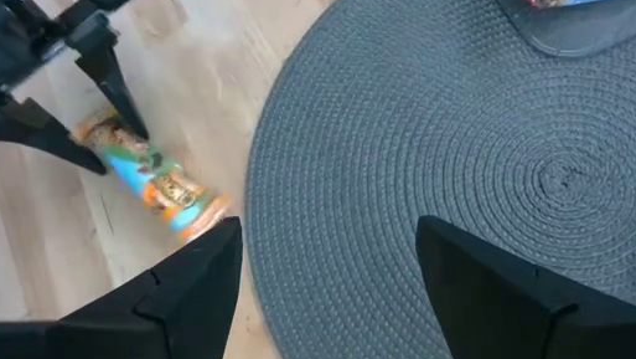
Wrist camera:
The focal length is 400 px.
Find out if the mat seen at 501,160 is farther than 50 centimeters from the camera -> No
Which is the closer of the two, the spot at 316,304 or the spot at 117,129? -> The spot at 316,304 sits closer.
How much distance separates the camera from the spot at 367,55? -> Depth: 27.1 centimeters.
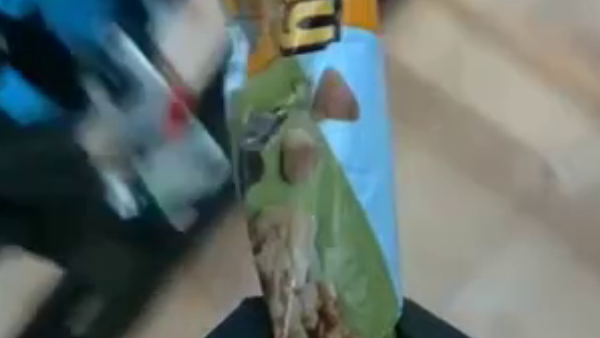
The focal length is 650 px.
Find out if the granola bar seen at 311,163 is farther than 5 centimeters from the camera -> Yes
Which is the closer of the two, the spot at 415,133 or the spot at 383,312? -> The spot at 383,312 sits closer.
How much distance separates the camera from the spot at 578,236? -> Depth: 24.6 centimeters.
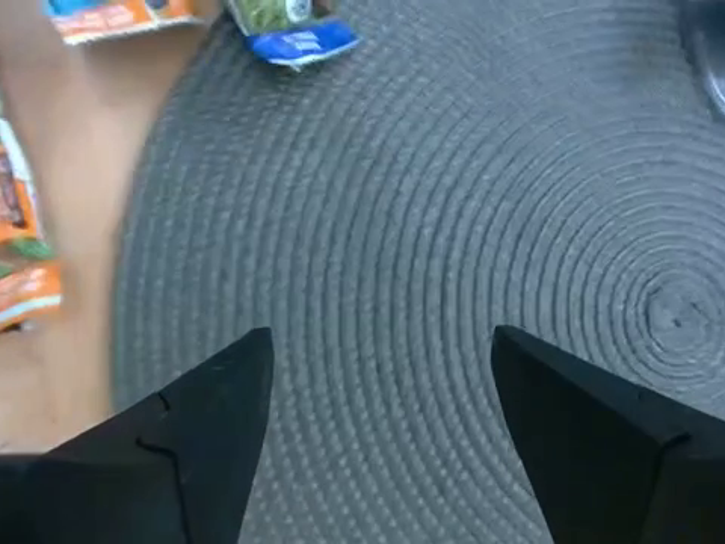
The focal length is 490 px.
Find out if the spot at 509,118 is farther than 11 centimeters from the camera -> Yes
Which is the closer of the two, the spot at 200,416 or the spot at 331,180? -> The spot at 200,416 sits closer.
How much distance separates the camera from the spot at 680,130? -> Depth: 18.5 centimeters.
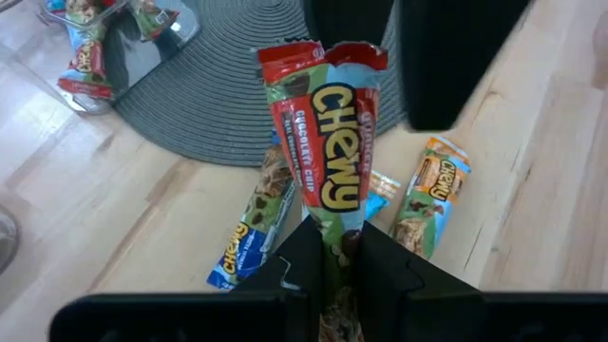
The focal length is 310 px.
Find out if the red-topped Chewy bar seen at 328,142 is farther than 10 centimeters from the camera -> No
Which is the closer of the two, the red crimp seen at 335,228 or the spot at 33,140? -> The red crimp seen at 335,228 sits closer.
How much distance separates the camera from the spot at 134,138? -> Depth: 25.7 centimeters.
